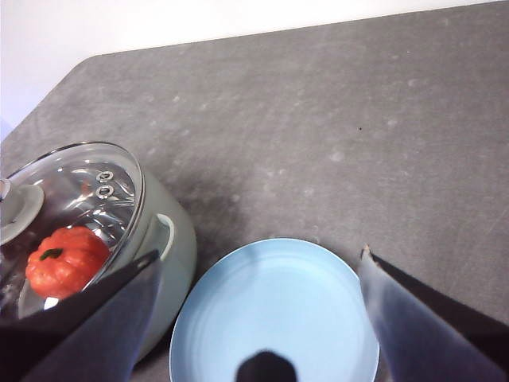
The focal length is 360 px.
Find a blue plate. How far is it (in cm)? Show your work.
Pixel: (283, 298)
Endpoints: (273, 239), (273, 352)
Apparent size = 352 - 239 = 113 px
Physical size ≈ 11.2 cm
Depth = focal length × physical size / apparent size = 360 × 11.2 / 113 = 35.7 cm
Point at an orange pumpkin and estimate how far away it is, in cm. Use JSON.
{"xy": [69, 256], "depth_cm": 36.3}
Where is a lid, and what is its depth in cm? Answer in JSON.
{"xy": [89, 182], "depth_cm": 42.5}
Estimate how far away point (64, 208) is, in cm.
44.4
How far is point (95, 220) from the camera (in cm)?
45.8
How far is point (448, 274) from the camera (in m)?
0.335
